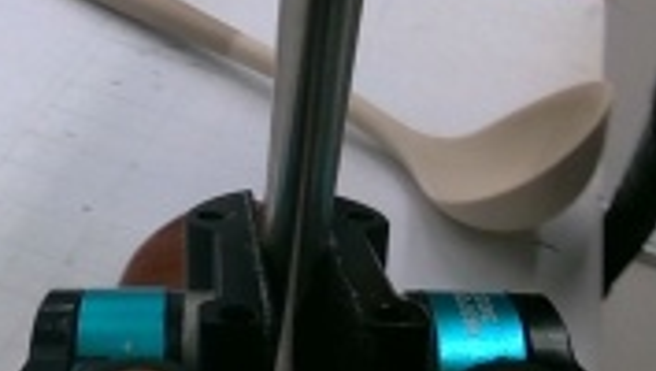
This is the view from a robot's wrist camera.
For the point at column 53, row 243 and the point at column 309, row 239, which is farther from the camera? -> the point at column 53, row 243
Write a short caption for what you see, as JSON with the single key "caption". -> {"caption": "A pale ladle lies on a white surface behind a metal rod and black gripper parts with shiny blue bands."}
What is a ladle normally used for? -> It's normally used for scooping and serving liquids such as soup.
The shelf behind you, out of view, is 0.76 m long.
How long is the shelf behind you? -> 0.76 m
What distance is the point at column 331, row 20 from the camera at, in millimetres? No need to be exact. -> approximately 82 mm
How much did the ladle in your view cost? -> Can't tell from the photo.
